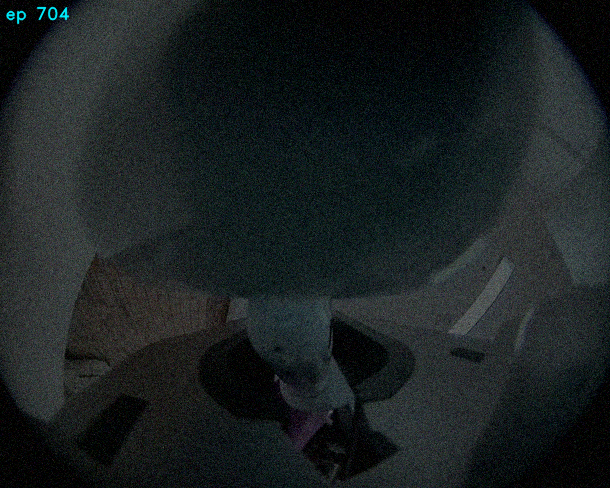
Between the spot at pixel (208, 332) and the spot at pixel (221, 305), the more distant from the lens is the spot at pixel (221, 305).
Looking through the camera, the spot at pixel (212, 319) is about 92 cm away.
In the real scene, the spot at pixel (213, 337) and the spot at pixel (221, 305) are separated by 109 cm, point to point.
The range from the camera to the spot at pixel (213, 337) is 6 cm.
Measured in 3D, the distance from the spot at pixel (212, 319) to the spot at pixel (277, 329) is 123 cm.
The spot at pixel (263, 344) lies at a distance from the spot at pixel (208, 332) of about 3 cm.
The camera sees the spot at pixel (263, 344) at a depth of 7 cm.
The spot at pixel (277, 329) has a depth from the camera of 7 cm.
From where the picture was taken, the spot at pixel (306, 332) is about 7 cm away.
